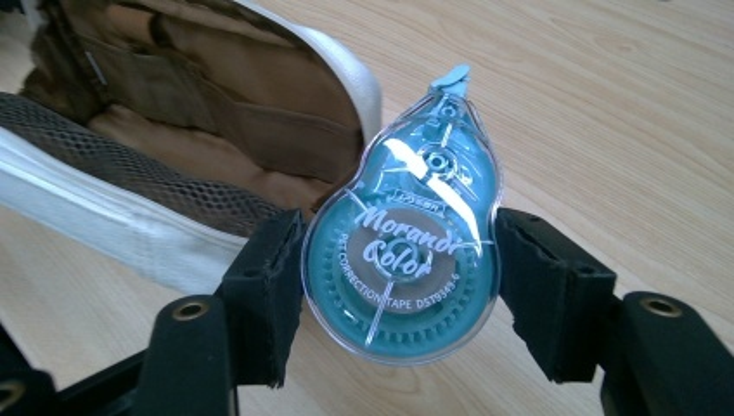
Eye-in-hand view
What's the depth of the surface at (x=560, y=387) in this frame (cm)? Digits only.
18.1
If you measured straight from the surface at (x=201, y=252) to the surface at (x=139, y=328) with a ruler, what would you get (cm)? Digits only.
10.5
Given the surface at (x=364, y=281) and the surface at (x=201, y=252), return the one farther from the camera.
surface at (x=201, y=252)
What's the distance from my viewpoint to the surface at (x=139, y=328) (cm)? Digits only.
19.9
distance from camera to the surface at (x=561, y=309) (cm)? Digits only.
6.9
